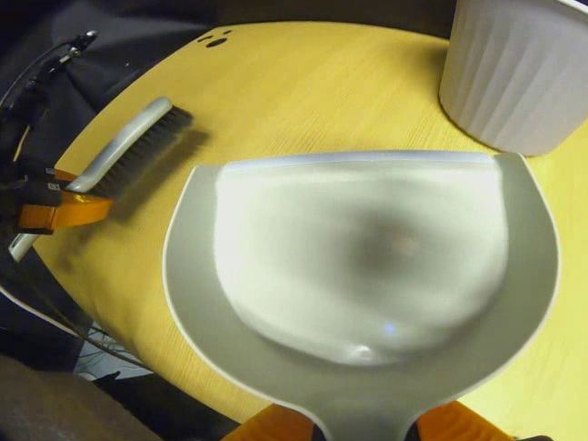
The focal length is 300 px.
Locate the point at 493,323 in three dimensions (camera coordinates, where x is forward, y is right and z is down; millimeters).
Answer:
(113, 99, 58)

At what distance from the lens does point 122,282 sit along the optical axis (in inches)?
12.55

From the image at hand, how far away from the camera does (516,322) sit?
3.93 inches

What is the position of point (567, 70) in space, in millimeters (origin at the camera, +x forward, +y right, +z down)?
(130, 210, -162)

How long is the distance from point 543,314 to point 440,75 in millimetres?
449

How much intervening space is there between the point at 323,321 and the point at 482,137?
11.88 inches

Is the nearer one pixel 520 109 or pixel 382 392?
pixel 382 392

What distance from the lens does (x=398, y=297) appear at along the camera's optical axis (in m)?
0.147

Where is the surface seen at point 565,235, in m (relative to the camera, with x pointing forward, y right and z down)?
(0.216, 0.294, 0.009)

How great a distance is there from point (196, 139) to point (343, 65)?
0.892 ft

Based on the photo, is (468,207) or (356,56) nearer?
(468,207)

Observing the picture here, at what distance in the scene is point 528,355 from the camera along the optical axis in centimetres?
17.7

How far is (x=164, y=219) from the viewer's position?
0.346 meters

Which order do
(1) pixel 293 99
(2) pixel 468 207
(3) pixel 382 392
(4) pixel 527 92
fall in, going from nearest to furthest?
(3) pixel 382 392 < (2) pixel 468 207 < (4) pixel 527 92 < (1) pixel 293 99

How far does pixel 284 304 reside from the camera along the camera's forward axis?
0.533 ft

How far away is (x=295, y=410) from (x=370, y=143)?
31.6cm

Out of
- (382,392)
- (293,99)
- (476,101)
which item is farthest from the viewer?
(293,99)

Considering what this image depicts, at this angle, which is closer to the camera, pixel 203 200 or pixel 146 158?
pixel 203 200

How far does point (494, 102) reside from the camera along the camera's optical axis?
22.4 cm

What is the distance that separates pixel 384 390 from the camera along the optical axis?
4.15 inches

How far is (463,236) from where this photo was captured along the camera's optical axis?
0.483ft

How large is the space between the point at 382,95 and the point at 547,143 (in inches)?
9.23

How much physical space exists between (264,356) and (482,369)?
108 millimetres
